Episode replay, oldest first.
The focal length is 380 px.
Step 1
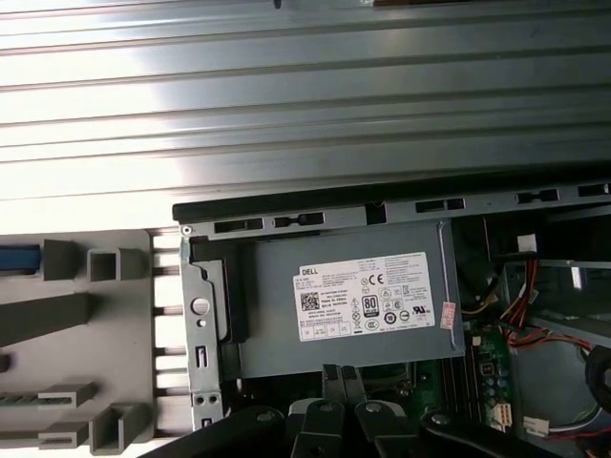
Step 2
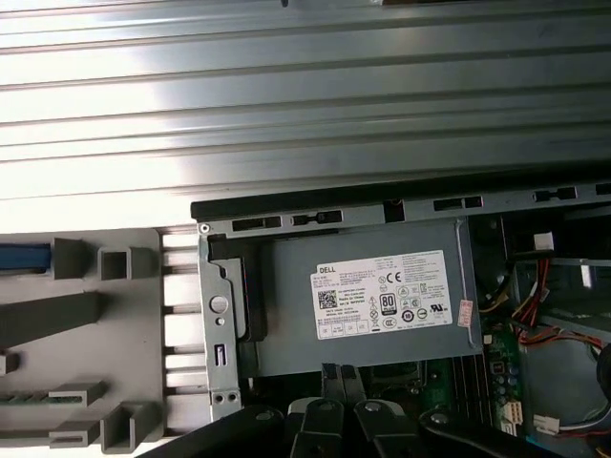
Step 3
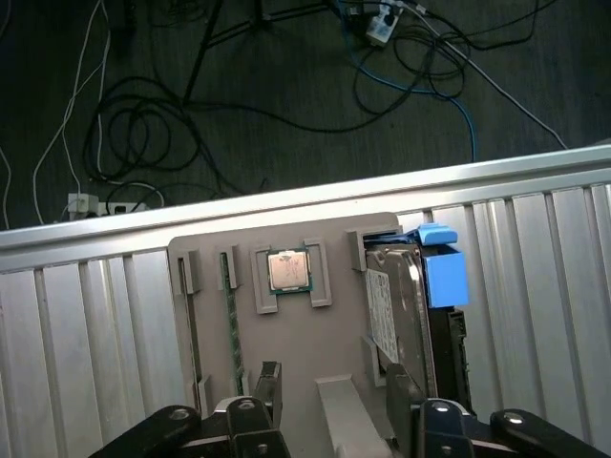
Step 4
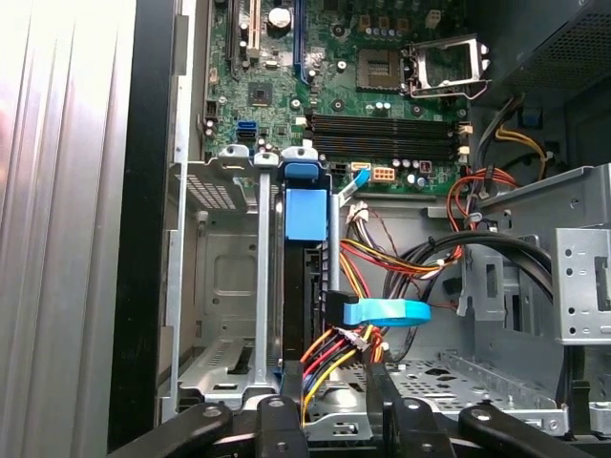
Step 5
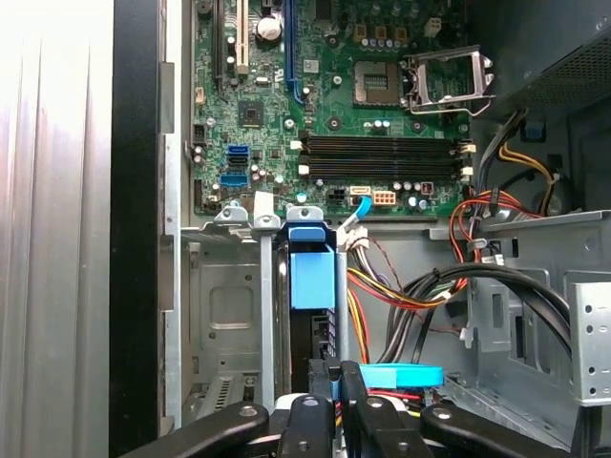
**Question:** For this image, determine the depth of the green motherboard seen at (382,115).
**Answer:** About 33.1 cm

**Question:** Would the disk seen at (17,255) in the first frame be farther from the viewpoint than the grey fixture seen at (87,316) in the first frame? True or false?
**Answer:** False

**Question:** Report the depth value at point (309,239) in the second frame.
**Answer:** About 21.6 cm

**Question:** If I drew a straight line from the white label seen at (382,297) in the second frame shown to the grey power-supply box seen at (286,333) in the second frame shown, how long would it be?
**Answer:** About 5.8 cm

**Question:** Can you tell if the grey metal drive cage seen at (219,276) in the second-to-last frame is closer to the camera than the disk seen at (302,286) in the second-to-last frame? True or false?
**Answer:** False

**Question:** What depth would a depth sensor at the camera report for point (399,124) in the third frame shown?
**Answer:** About 119.4 cm

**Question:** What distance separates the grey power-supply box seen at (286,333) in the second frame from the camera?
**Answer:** About 21.4 cm

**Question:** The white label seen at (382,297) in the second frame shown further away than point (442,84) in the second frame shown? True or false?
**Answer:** False

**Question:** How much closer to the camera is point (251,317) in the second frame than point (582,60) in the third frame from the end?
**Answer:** 101.7 cm

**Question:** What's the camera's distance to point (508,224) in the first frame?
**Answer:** About 21.7 cm

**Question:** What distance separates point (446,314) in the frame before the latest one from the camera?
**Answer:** About 34.9 cm

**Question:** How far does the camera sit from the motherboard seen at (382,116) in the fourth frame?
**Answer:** About 34.8 cm

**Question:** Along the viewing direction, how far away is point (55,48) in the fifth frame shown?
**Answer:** About 32.1 cm

